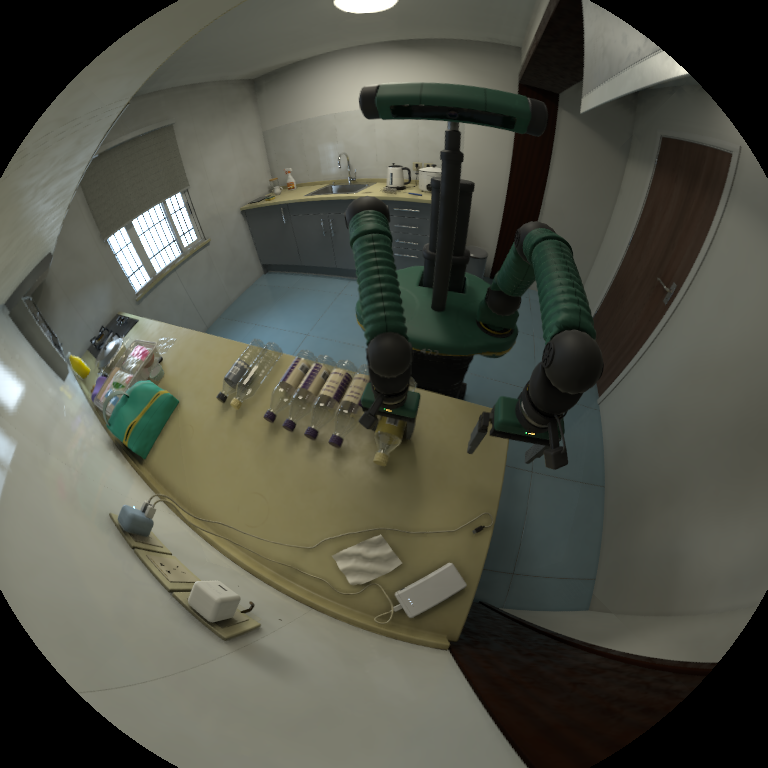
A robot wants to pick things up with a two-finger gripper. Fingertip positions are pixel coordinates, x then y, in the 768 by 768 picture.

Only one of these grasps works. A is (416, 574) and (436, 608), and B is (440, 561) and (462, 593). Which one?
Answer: A

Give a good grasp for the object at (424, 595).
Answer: [[416, 575], [436, 607]]

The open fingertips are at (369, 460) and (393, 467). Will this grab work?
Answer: Yes

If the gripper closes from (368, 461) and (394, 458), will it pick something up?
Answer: Yes

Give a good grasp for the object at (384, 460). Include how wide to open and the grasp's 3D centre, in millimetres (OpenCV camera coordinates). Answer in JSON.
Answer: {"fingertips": [[366, 458], [396, 465]], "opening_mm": 70, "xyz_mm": [-6, 176, 575]}

